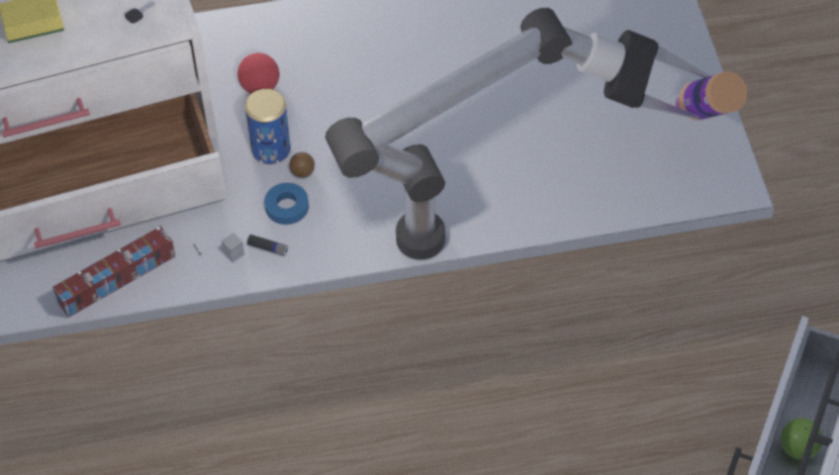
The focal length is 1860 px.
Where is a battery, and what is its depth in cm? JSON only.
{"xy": [267, 244], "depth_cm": 295.1}
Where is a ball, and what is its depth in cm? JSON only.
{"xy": [302, 164], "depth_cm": 301.4}
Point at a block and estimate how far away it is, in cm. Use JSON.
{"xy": [233, 247], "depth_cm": 292.4}
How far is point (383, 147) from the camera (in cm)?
273.0
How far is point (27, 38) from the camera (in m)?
2.871
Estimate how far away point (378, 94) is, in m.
3.146
